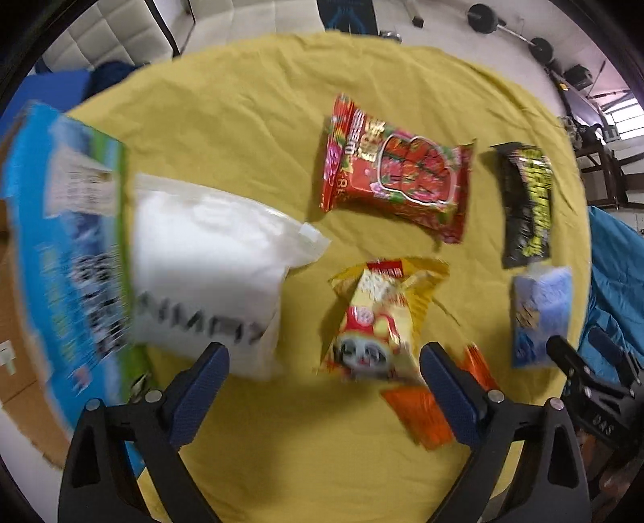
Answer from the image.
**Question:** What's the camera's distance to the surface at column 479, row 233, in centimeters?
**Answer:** 15.9

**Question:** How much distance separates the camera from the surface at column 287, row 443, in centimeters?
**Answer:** 16.1

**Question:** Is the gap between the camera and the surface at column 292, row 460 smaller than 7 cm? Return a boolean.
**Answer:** False

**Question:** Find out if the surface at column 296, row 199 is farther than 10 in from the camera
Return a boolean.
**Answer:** False

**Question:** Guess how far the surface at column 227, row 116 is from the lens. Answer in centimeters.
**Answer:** 13.7

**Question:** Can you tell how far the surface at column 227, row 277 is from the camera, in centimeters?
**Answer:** 11.3

